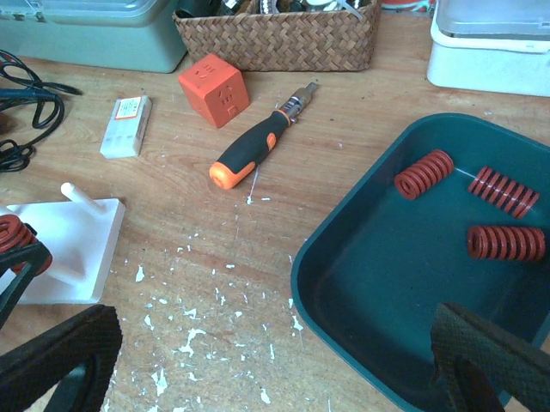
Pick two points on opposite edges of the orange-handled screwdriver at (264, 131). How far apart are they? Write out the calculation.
Actual size ≈ 3.2 cm
Edges: (256, 124), (276, 143)
Size in pixels = sqrt((276 - 256)^2 + (143 - 124)^2) = 28 px
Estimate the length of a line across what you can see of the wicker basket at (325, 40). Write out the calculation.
Actual size ≈ 25.5 cm
Edges: (181, 35), (375, 35)
Size in pixels = 375 - 181 = 194 px
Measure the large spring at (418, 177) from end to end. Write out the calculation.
Actual size ≈ 5.9 cm
Edges: (399, 191), (449, 156)
Size in pixels = sqrt((449 - 399)^2 + (191 - 156)^2) = 61 px
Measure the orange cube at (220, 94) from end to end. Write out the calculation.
Actual size ≈ 7.9 cm
Edges: (197, 63), (235, 115)
Size in pixels = sqrt((235 - 197)^2 + (115 - 63)^2) = 64 px
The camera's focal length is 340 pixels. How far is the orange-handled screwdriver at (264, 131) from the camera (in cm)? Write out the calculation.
Depth = focal length * actual size / size in pixels = 340 * 3.2 / 28 = 38.9 cm
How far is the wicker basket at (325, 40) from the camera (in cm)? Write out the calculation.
Depth = focal length * actual size / size in pixels = 340 * 25.5 / 194 = 44.7 cm
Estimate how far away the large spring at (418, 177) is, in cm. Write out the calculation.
Depth = focal length * actual size / size in pixels = 340 * 5.9 / 61 = 32.9 cm
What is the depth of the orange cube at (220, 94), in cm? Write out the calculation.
Depth = focal length * actual size / size in pixels = 340 * 7.9 / 64 = 42.0 cm
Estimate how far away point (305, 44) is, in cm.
41.8
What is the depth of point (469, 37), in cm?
34.5
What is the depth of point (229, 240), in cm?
36.0
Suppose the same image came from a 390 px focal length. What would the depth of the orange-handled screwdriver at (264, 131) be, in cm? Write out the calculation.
Depth = focal length * actual size / size in pixels = 390 * 3.2 / 28 = 44.6 cm
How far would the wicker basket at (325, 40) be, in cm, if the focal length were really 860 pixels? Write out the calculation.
Depth = focal length * actual size / size in pixels = 860 * 25.5 / 194 = 113.0 cm
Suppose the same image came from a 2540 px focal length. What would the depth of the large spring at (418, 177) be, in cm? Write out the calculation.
Depth = focal length * actual size / size in pixels = 2540 * 5.9 / 61 = 245.7 cm
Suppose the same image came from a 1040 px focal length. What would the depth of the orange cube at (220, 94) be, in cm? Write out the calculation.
Depth = focal length * actual size / size in pixels = 1040 * 7.9 / 64 = 128.4 cm
